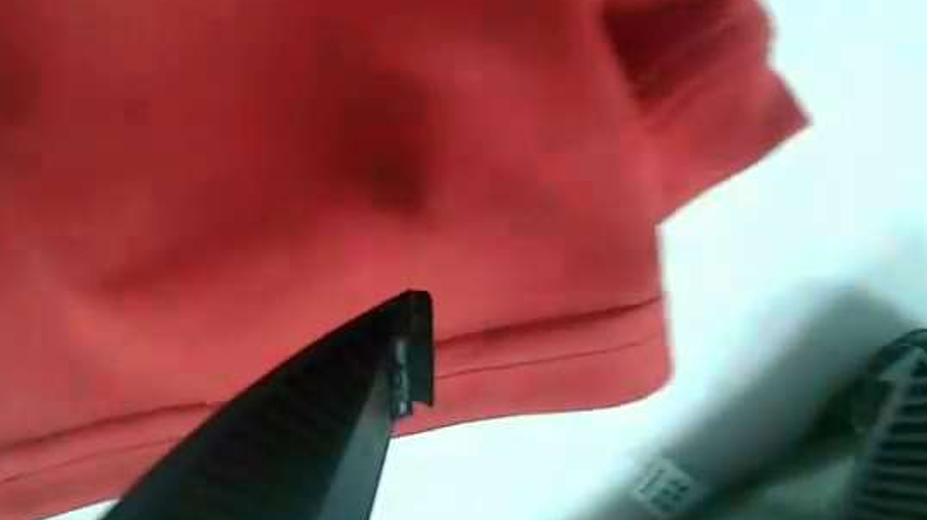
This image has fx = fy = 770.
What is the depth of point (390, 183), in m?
0.144
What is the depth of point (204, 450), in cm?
9.3
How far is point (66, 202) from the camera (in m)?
0.143
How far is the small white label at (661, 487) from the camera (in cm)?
19.9
